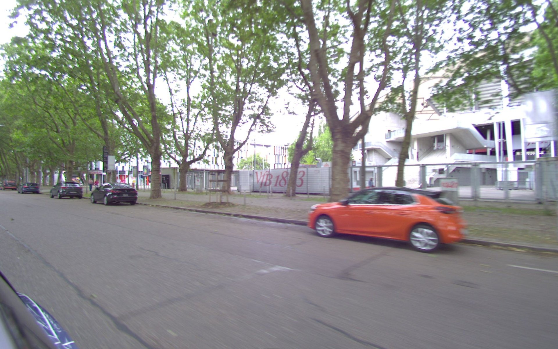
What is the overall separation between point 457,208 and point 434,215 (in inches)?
24.2

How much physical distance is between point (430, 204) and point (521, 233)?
3834mm

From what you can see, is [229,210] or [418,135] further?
[418,135]

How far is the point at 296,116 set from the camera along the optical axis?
2857 centimetres

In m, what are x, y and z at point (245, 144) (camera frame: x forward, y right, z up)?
(27.44, -2.74, 2.71)

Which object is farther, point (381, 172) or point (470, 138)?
point (470, 138)

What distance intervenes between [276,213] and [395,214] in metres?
7.05

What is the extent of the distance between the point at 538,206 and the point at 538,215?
549 cm

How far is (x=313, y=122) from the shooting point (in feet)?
80.8

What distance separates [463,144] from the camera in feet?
184

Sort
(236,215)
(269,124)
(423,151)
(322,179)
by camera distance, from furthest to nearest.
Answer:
(423,151), (269,124), (322,179), (236,215)

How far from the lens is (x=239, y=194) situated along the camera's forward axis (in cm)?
2878

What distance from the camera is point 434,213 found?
20.7 ft

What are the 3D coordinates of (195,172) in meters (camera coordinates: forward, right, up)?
(47.75, -13.06, 0.16)

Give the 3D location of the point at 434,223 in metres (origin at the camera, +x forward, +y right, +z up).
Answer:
(6.51, 3.59, -1.09)

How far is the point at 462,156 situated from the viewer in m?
51.9

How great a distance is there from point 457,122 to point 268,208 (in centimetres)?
4915

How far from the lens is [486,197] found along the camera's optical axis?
19129 mm

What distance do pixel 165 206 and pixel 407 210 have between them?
576 inches

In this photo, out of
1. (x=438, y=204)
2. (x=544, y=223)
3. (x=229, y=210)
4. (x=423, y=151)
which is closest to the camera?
(x=438, y=204)

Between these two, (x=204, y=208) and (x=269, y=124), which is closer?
(x=204, y=208)

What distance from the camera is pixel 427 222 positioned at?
654cm

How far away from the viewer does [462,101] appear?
2210 centimetres
